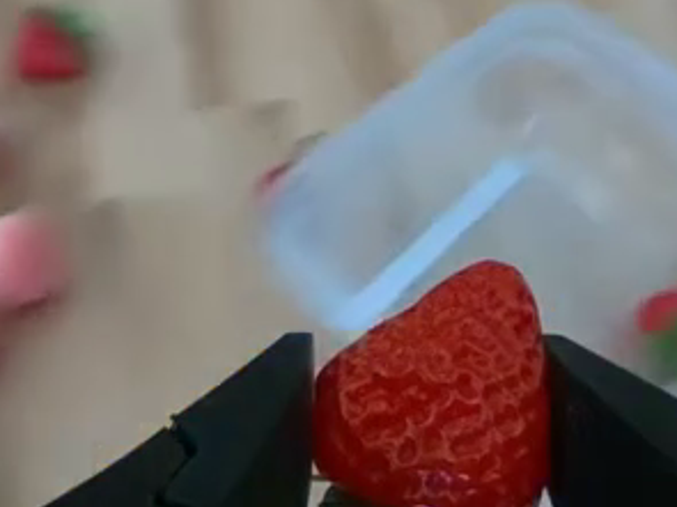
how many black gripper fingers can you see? two
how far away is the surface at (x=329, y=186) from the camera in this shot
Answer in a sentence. The range from the camera to the surface at (x=329, y=186) is 324 mm.
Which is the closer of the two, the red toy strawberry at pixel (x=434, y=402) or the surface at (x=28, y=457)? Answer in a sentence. In this photo, of the red toy strawberry at pixel (x=434, y=402) and the surface at (x=28, y=457), the one closer to the camera is the red toy strawberry at pixel (x=434, y=402).
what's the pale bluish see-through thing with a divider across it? it's a clear plastic container split into compartments.
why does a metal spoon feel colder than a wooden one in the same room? metal conducts heat away from your hand faster than wood does.
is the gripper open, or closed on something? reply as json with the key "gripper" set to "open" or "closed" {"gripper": "closed"}
